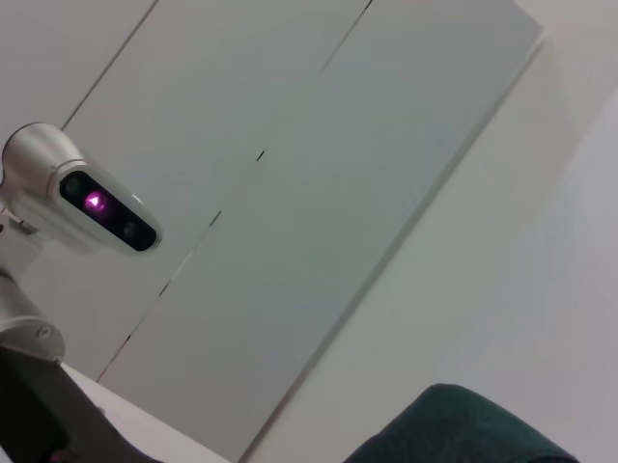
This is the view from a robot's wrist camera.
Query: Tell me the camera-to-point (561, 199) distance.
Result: 754 millimeters.
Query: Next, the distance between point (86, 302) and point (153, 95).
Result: 342 millimeters.
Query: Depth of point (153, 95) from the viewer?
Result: 914 millimeters.
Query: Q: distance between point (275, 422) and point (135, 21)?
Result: 692 millimeters.
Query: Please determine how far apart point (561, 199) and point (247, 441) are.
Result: 646 millimeters.
